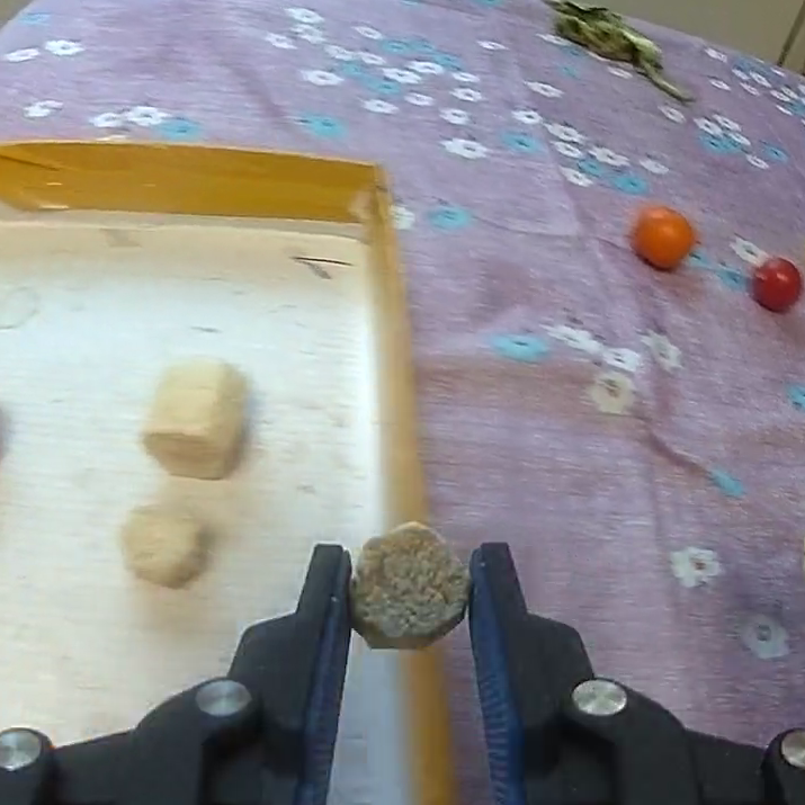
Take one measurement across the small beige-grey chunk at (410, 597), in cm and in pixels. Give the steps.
True size ≈ 2.2 cm
Opposite edges: (410, 522), (410, 650)
Size in pixels = 650 - 522 = 128 px
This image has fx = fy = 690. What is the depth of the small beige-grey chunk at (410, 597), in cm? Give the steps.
Distance from the camera = focal length × true size / size in pixels = 690 × 2.2 / 128 = 11.9 cm
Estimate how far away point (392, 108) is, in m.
0.416
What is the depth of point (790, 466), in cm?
28.0
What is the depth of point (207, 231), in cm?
30.6
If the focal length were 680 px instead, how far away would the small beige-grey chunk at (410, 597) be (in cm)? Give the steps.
Distance from the camera = focal length × true size / size in pixels = 680 × 2.2 / 128 = 11.7 cm
